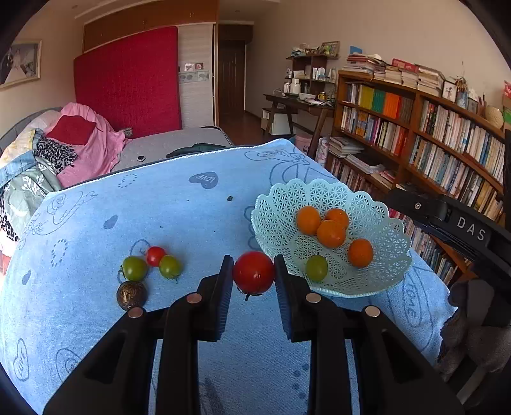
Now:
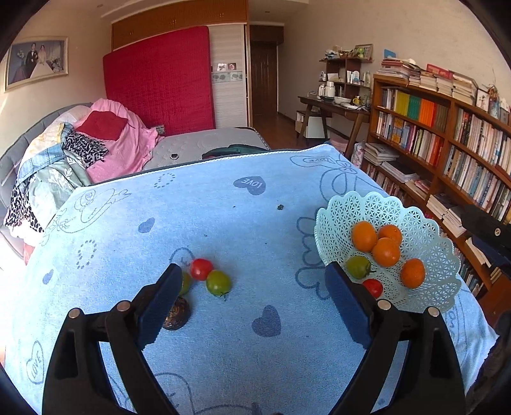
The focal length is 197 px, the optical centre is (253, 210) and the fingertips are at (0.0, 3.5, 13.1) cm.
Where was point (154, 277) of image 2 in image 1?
[117, 267]
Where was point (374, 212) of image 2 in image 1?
[320, 198]
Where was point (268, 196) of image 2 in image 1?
[219, 189]
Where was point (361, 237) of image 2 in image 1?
[305, 221]
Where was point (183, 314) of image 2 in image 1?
[140, 296]
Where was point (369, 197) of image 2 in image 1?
[314, 183]
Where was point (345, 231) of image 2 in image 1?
[289, 217]
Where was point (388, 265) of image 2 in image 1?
[334, 246]
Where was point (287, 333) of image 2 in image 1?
[233, 311]
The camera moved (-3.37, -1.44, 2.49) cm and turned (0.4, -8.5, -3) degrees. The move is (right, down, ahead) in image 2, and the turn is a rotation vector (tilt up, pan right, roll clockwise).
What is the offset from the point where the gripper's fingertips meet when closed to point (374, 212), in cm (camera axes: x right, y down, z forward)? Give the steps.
Match in image 1: (320, 198)
Lens distortion: too large to triangulate
Estimated depth ≈ 26.8 cm
Right of the camera ≈ 19.1 cm
Down from the camera ≈ 0.3 cm
Offset = (right, down, depth) - fingertips = (19.1, 0.3, 26.8) - (0.0, 3.5, 13.1) = (19.1, -3.2, 13.7) cm
Would the fingertips close on that exact spot? no
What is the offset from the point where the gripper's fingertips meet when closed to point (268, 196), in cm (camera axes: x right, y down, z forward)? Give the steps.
Match in image 1: (219, 189)
Lens distortion: small
Without the rotation = (219, 189) rotated by (-0.4, 8.5, 3) degrees = (250, 190)
Shift in x = 250 - 268 = -18 px
Pixels from centre = 250 - 253 = -3 px
Depth = (focal length · move right - pixels from centre · move ahead) / shift = (197 · (-3.37) - (-3) · 2.49) / (-18) = (-663.89 - (-7.47)) / (-18) = -656.42 / (-18) = 36.5 cm
Right of the camera = (x - centre x) · depth / focal length = (268 - 253) · 36.5 / 197 = 2.8 cm
Down from the camera = (y - centre y) · depth / focal length = (196 - 210) · 36.5 / 197 = -2.6 cm
Offset = (right, down, depth) - fingertips = (2.8, -2.6, 36.5) - (0.0, 3.5, 13.1) = (2.8, -6.1, 23.4) cm
Would the fingertips close on that exact spot? no
